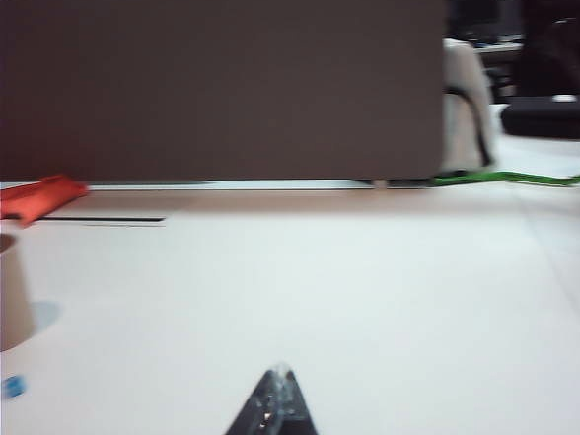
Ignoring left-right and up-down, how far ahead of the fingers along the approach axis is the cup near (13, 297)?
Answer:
Approx. 23.5 centimeters.
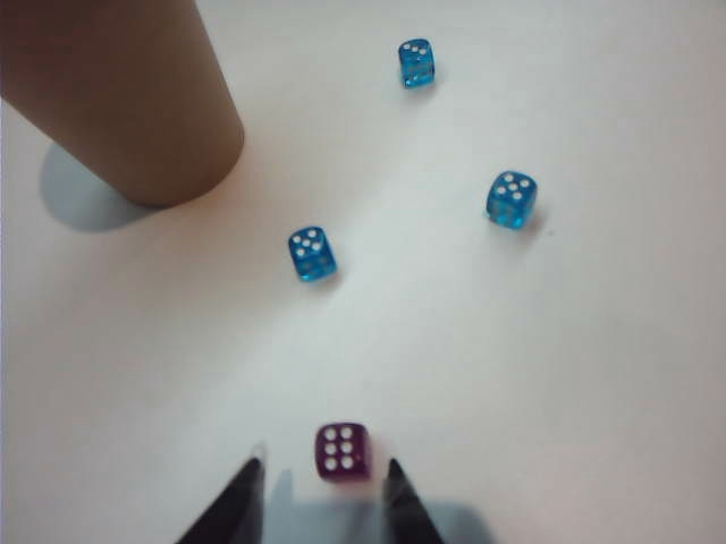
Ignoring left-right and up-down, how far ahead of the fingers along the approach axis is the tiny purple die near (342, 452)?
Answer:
Approx. 2.1 centimeters.
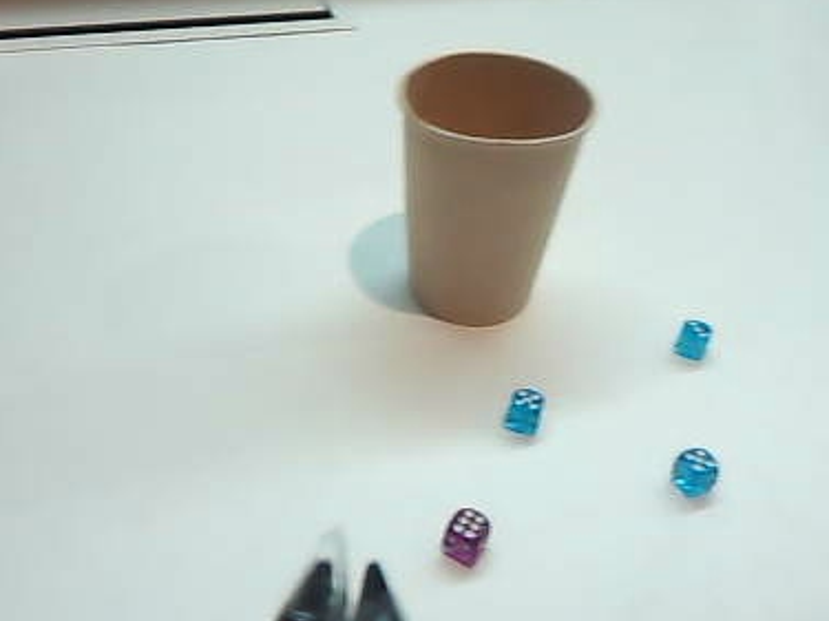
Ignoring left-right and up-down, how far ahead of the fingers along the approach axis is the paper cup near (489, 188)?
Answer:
Approx. 25.5 centimeters.
